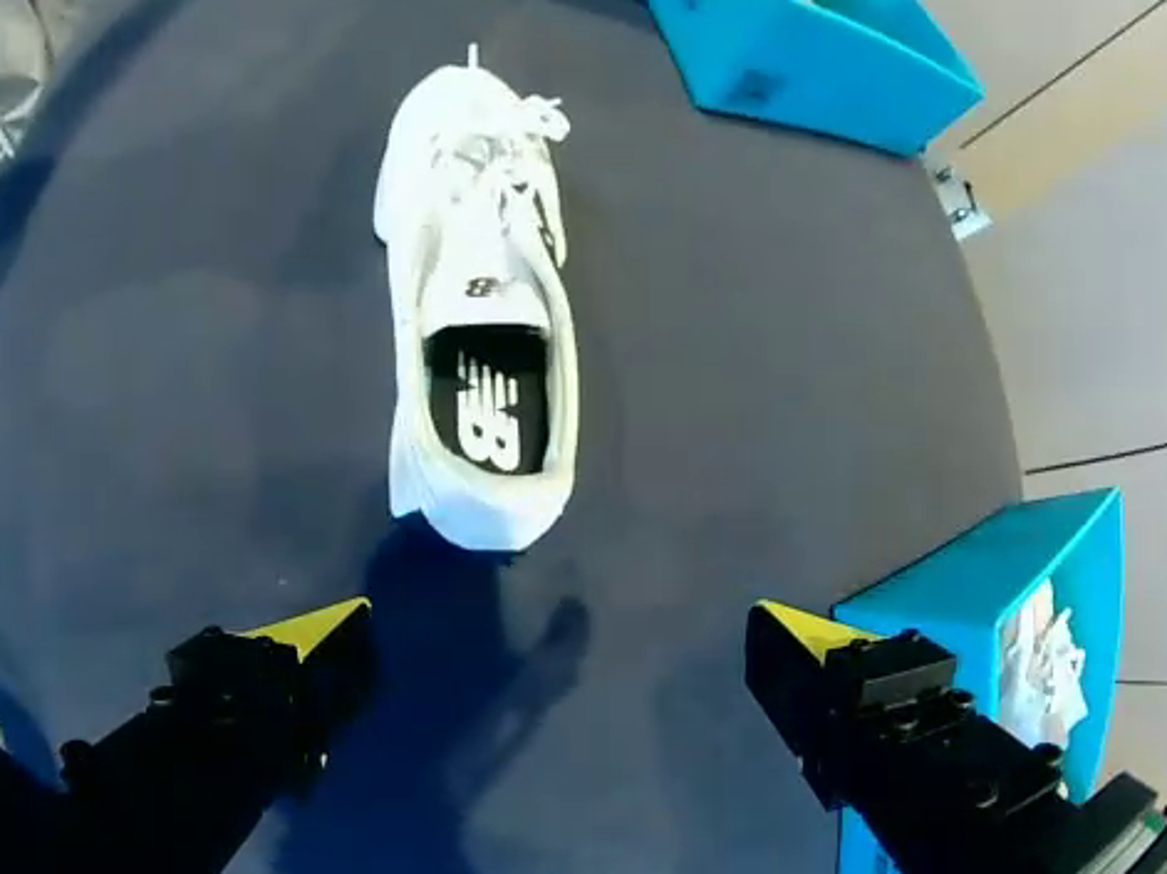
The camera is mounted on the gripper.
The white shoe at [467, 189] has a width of 7.1 cm.
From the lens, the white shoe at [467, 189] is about 22.2 cm away.
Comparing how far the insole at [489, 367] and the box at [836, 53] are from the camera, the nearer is the insole.
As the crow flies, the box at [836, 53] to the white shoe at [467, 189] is 32.7 cm.
